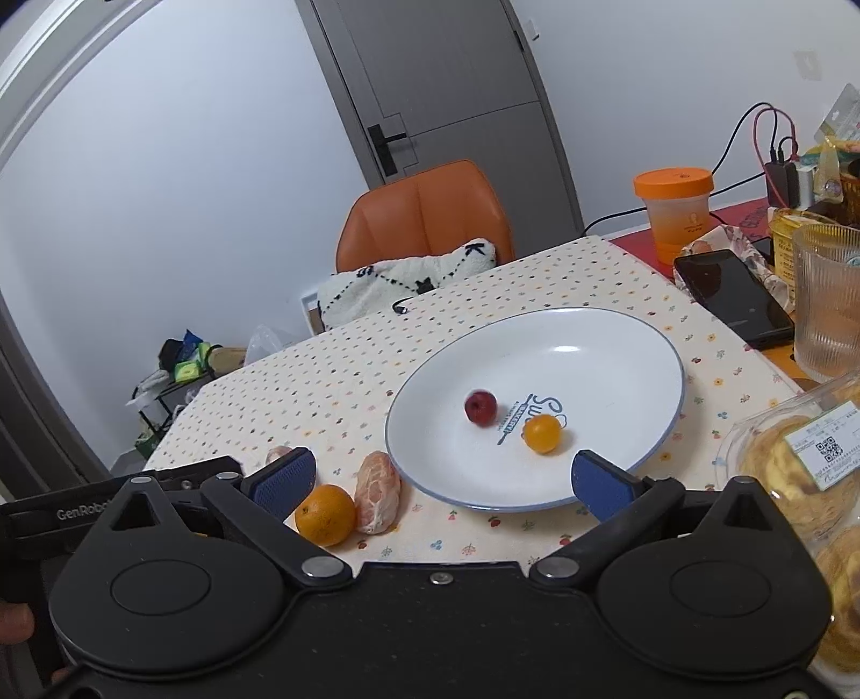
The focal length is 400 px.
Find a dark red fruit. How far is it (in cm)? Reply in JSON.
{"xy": [479, 406], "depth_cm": 29.0}
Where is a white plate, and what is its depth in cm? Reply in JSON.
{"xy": [598, 370], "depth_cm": 28.9}
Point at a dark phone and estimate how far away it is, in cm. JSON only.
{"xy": [721, 282], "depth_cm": 31.5}
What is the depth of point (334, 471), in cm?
31.5
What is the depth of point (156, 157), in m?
1.380
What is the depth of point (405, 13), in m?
1.249
